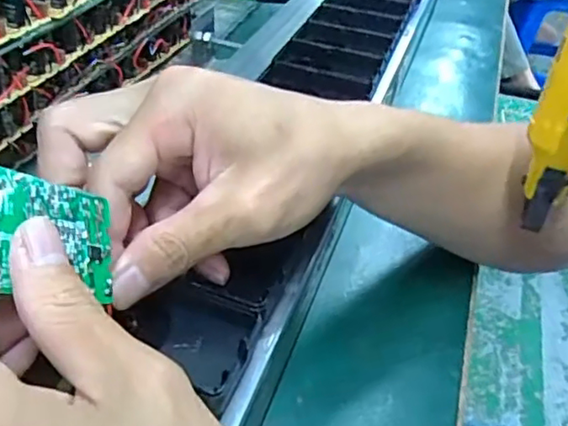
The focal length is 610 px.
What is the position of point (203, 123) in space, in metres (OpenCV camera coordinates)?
(-0.030, -0.033, 0.224)

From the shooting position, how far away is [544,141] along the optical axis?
11.43 inches

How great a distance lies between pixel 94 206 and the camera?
0.205m

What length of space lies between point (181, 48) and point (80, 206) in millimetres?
365

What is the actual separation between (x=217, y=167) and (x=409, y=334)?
167mm

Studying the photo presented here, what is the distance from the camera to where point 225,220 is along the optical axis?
224 millimetres

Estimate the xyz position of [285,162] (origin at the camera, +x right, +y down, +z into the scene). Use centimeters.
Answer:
(0.1, -1.9, 23.4)

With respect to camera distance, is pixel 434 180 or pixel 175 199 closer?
pixel 175 199

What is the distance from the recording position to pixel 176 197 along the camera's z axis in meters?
0.261

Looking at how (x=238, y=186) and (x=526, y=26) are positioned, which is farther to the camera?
(x=526, y=26)

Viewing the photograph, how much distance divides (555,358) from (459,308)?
1104 millimetres

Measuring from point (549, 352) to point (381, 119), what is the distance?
1.230m

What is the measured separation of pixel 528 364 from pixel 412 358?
111.4cm

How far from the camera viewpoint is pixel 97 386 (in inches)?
5.61

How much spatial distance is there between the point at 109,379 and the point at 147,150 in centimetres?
9.7

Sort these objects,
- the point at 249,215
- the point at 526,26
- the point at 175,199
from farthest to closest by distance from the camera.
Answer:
the point at 526,26 → the point at 175,199 → the point at 249,215

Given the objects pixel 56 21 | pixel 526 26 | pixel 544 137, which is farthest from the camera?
pixel 526 26

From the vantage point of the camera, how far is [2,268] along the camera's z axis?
16.8 cm

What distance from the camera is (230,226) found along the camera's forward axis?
225mm

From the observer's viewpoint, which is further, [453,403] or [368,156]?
[453,403]

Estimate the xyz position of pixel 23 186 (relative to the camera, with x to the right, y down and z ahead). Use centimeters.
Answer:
(-7.8, -0.8, 18.1)

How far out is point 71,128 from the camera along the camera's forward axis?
0.229m

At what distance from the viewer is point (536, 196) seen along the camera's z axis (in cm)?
30.8
